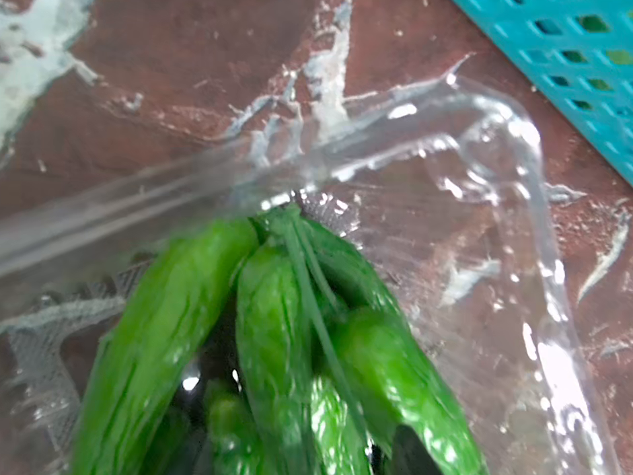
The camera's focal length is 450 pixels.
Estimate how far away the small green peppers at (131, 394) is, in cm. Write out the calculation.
Physical size ≈ 1.9 cm
Edge pixels: (90, 374), (166, 411)
Size in the image = √((166 - 90)² + (411 - 374)²) = 85 px
Depth = focal length × physical size / size in the image = 450 × 1.9 / 85 = 10.1 cm
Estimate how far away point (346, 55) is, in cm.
13.0
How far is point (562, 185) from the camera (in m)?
0.157
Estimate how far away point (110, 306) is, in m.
0.116
